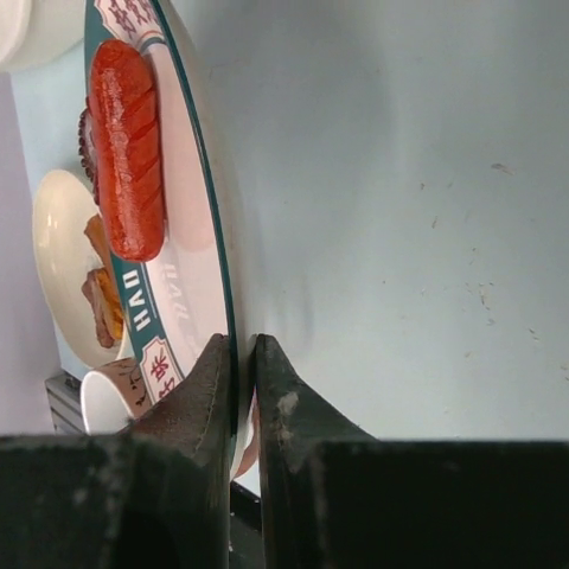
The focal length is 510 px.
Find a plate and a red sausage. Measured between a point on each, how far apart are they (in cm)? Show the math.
Plate: at (66, 257), depth: about 54.7 cm
Red sausage: at (122, 85), depth: about 19.1 cm
Gap across the image: about 15.3 cm
Depth gap = 54.7 - 19.1 = 35.6 cm
Total distance = sqrt(gap across the image^2 + depth gap^2) = sqrt(15.3^2 + 35.6^2) = 38.7 cm
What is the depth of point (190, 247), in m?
0.207
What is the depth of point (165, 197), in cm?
21.9
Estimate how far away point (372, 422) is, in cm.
28.7
